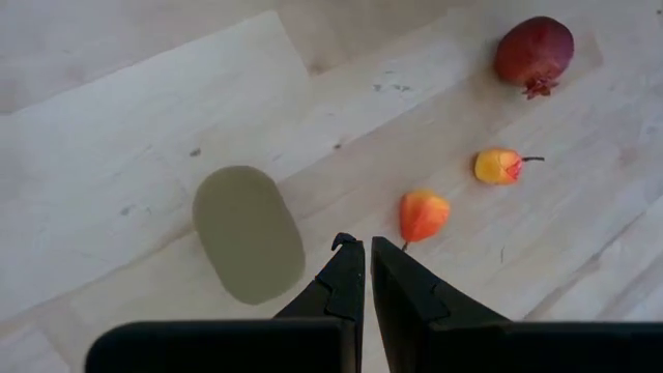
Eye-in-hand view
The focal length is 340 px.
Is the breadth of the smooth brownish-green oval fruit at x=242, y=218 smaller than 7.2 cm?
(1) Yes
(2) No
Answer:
(1)
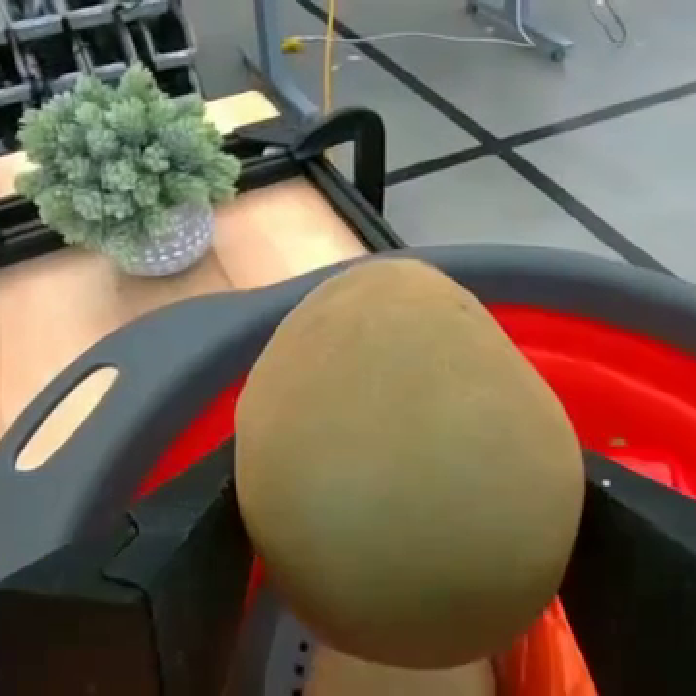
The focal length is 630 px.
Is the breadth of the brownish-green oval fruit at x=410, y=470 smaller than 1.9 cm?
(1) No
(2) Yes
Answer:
(1)
